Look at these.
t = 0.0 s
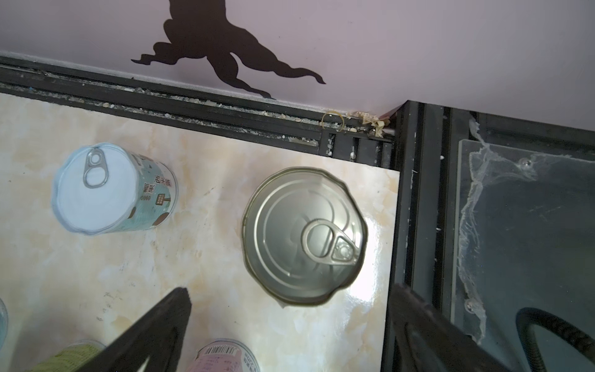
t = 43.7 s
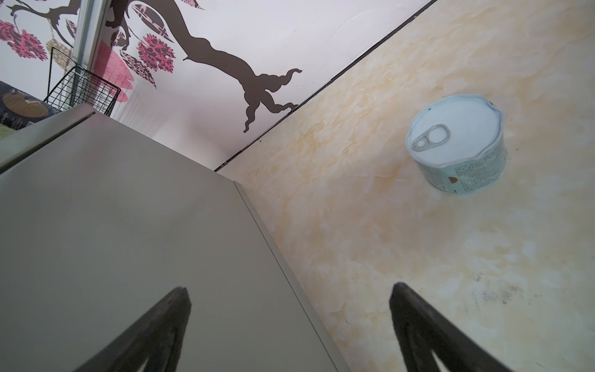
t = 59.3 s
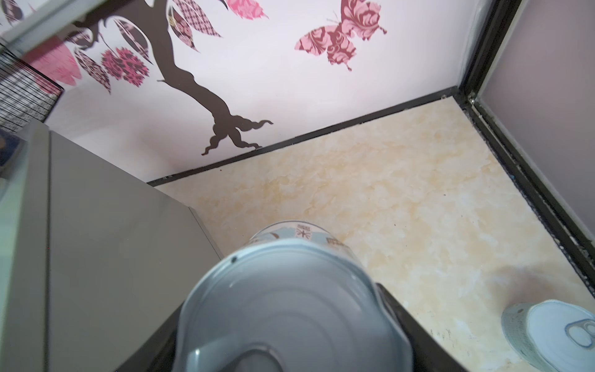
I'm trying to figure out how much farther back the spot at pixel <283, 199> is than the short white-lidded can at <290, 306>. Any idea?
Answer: 44.8 cm.
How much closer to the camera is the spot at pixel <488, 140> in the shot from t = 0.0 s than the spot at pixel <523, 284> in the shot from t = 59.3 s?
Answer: 6.9 cm.
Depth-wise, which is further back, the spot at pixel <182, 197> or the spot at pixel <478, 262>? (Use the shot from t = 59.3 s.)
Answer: The spot at pixel <182, 197>.
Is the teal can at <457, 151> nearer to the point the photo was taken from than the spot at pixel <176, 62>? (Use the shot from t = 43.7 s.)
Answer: Yes.
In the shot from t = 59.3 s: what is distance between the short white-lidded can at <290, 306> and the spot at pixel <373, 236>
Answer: 38.0 cm.
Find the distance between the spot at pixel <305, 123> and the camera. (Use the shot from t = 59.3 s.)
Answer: 59.5 cm.
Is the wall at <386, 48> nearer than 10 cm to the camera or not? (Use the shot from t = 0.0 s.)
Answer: No.
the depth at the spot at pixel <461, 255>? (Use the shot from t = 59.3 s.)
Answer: 34.2 cm.
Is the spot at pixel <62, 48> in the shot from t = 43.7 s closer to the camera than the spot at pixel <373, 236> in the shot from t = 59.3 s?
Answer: No.
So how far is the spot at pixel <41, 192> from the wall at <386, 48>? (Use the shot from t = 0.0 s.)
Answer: 39.4 cm.
